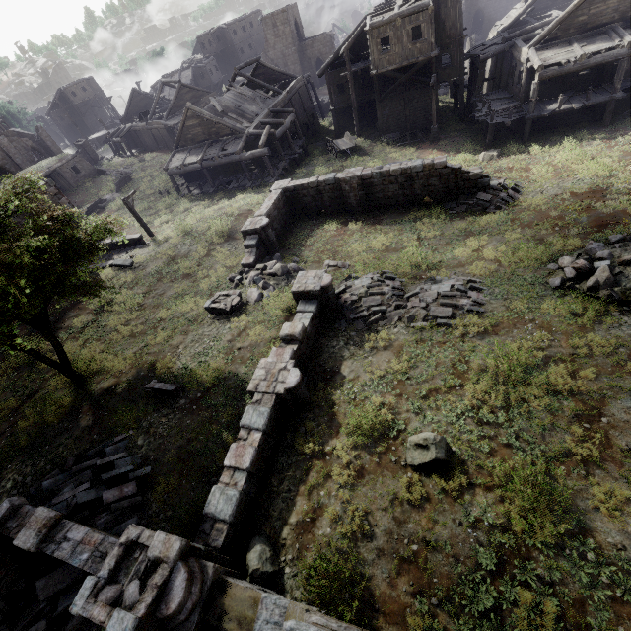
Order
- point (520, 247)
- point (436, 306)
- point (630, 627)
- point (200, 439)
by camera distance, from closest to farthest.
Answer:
1. point (630, 627)
2. point (200, 439)
3. point (436, 306)
4. point (520, 247)

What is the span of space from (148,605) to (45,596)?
4899 millimetres

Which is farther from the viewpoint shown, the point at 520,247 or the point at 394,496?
the point at 520,247

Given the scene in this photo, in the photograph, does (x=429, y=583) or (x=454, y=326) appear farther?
(x=454, y=326)

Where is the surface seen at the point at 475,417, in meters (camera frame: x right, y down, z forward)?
(4.24, 2.70, 8.36)

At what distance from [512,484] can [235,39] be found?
77218mm

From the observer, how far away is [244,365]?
42.1ft

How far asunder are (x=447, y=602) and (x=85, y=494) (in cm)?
969

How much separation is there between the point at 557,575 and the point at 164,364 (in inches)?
531

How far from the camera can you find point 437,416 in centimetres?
877

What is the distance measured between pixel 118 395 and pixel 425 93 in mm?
33024

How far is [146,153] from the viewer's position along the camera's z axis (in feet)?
147

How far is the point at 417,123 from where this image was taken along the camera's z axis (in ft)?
98.5

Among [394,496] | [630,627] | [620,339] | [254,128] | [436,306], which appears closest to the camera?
[630,627]

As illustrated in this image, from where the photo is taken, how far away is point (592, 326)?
30.4ft

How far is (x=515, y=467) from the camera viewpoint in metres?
7.12

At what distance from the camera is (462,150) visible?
24.4 m

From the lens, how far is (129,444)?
11.1 metres

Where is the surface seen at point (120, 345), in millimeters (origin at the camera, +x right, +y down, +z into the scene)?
(-9653, 1491, 15641)

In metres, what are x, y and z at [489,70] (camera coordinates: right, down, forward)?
(17.16, -24.16, 31.11)

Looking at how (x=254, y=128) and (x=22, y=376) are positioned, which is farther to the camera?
(x=254, y=128)

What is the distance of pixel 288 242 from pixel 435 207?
29.9ft

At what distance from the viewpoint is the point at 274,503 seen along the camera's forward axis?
334 inches
